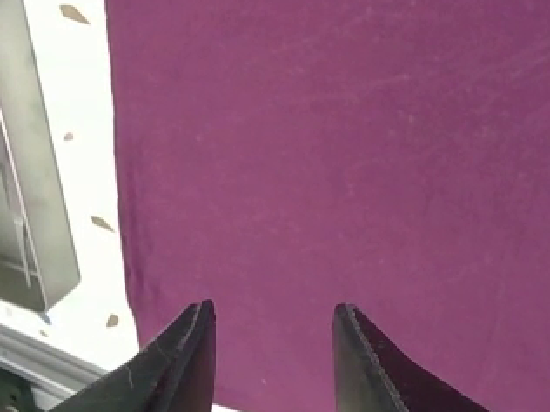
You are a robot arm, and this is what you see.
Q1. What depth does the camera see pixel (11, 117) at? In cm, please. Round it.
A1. 36 cm

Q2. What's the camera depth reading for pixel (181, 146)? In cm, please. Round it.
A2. 33 cm

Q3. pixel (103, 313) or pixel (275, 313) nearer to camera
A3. pixel (275, 313)

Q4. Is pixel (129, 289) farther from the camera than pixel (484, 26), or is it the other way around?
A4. pixel (129, 289)

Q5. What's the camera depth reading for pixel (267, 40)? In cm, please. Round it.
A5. 28 cm

